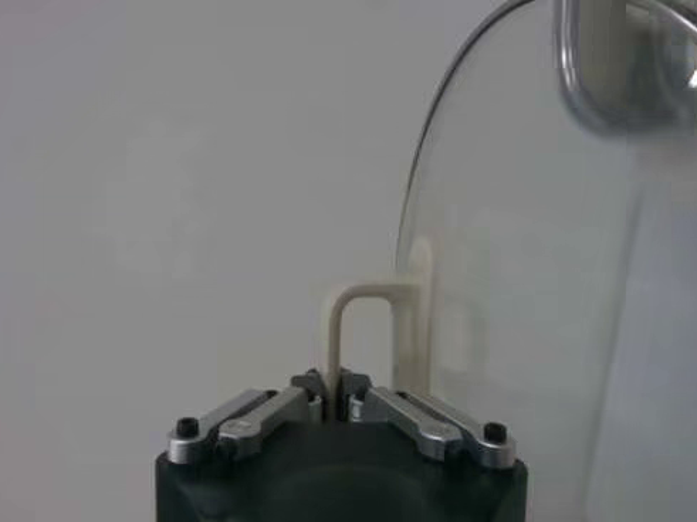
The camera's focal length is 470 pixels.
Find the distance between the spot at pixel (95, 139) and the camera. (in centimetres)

It's roughly 55.6cm from the lens.

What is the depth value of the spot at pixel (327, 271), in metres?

Depth: 0.584m.

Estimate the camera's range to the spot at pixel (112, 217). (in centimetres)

Somewhere near 56.6cm.

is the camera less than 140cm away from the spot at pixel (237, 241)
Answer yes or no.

Yes.

